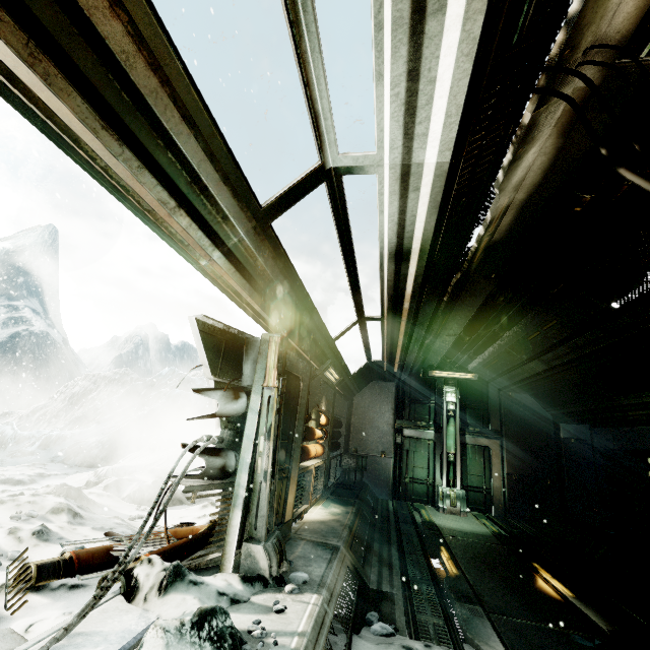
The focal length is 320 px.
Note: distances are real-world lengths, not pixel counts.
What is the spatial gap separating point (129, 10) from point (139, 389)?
20.9m

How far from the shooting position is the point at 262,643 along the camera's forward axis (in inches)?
97.5

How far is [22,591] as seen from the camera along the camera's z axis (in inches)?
124

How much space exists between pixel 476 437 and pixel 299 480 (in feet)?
25.2

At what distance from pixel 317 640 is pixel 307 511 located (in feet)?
13.0

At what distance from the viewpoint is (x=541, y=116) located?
2.51 metres

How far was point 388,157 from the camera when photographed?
244 cm

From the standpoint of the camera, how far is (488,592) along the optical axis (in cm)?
493

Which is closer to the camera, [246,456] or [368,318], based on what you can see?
[246,456]

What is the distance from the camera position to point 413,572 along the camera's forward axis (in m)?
5.37

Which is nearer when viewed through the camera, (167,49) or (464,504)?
(167,49)

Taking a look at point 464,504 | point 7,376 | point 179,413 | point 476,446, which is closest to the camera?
point 464,504

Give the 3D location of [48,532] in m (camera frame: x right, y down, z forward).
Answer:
(-3.56, 2.67, 4.18)

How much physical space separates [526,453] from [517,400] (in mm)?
1738

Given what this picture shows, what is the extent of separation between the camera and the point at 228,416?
4.11 metres

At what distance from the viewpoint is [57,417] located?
2033cm

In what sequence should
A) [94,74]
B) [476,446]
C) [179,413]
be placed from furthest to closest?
[179,413] > [476,446] > [94,74]

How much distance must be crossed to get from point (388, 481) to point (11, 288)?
63.0 meters

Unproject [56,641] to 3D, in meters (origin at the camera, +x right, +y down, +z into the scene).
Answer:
(-1.83, 2.16, 2.22)

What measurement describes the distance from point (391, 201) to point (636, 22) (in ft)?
5.88

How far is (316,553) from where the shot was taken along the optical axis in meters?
4.45

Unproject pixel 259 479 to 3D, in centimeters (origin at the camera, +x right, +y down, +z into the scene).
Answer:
(-74, 175, 367)

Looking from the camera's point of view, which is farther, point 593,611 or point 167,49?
point 593,611
